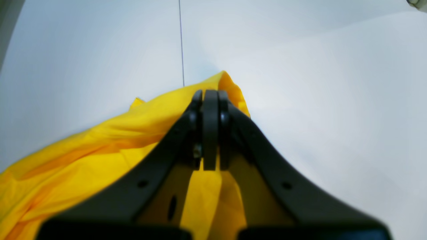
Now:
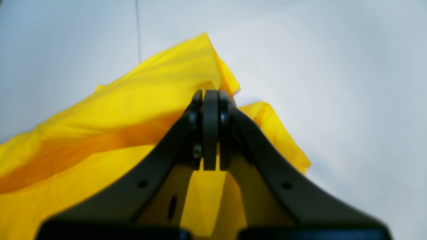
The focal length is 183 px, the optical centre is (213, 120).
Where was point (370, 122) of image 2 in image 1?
[408, 150]
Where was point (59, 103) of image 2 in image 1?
[105, 109]
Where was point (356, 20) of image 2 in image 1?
[397, 51]
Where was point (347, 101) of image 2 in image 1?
[385, 128]
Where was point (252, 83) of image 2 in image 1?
[292, 104]
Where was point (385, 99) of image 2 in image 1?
[424, 129]
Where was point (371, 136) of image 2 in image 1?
[409, 164]
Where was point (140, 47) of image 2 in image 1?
[183, 62]
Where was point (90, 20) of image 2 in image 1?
[134, 32]
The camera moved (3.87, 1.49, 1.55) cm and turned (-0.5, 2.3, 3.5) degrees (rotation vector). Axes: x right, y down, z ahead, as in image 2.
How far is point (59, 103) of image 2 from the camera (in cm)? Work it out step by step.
Same point in image 1: (105, 109)
Lens distortion: small
With the camera's turn undone = (105, 109) rotated by (0.5, -2.3, -3.5) degrees = (94, 114)
Shift in x = 94 - 59 = 35 px
Pixels from centre = 94 - 213 = -119 px
Depth = (focal length · move right - pixels from centre · move ahead) / shift = (183 · 3.87 - (-119) · 1.55) / 35 = (708.21 - (-184.45)) / 35 = 892.66 / 35 = 25.5 cm
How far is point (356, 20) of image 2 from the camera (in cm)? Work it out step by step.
Same point in image 1: (397, 51)
Lens distortion: small
With the camera's turn undone = (397, 51) rotated by (0.5, -2.3, -3.5) degrees = (379, 41)
Shift in x = 379 - 356 = 23 px
Pixels from centre = 379 - 213 = 166 px
Depth = (focal length · move right - pixels from centre · move ahead) / shift = (183 · 3.87 - 166 · 1.55) / 23 = (708.21 - 257.3) / 23 = 450.91 / 23 = 19.6 cm
